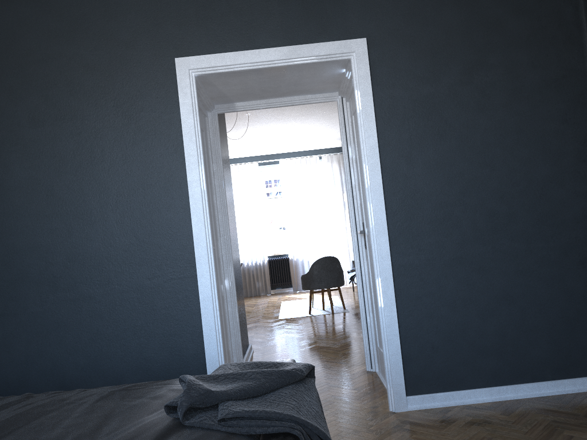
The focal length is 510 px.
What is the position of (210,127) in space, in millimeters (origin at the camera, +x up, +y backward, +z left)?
(799, -4033, 657)

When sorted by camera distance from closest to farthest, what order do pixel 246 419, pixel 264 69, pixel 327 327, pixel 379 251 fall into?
pixel 246 419, pixel 379 251, pixel 264 69, pixel 327 327

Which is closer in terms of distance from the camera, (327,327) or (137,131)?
(137,131)

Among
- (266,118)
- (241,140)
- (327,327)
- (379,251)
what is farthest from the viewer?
(241,140)

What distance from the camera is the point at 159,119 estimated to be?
3119 mm

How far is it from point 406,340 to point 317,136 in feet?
23.0

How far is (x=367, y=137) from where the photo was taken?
309 cm

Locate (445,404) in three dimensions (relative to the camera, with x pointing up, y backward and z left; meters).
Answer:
(-1.06, -3.06, -0.92)

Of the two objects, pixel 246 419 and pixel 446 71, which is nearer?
pixel 246 419

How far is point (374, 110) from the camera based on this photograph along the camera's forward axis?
10.1 ft

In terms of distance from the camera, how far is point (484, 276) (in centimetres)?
310

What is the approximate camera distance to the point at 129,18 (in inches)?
123

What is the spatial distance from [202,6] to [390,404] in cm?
270

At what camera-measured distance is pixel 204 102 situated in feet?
12.3

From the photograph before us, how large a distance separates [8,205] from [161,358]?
132 centimetres

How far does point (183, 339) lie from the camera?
3.09m

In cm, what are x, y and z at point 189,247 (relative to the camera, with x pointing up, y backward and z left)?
(-12, -310, 64)

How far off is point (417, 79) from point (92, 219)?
2.17m

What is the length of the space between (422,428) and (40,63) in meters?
3.11

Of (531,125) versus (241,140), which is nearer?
(531,125)

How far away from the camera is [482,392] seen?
307cm

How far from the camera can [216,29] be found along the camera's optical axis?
3.13m

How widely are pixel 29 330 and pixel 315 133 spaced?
7013 millimetres
